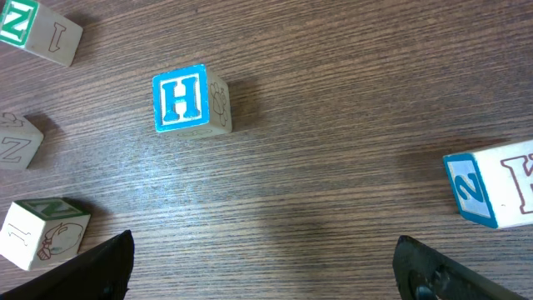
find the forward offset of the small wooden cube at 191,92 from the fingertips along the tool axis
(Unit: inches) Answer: roughly 2.3 inches
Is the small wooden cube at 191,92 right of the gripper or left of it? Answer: left
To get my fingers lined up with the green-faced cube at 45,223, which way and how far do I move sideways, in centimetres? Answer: left by 12.2 centimetres
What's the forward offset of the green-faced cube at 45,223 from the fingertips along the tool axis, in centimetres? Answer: roughly 4.5 centimetres
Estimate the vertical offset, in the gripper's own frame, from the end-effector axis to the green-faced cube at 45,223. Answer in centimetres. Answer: down by 2.8 centimetres
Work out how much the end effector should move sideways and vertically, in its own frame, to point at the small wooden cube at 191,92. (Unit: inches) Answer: left by 1.4 inches, up by 1.6 inches
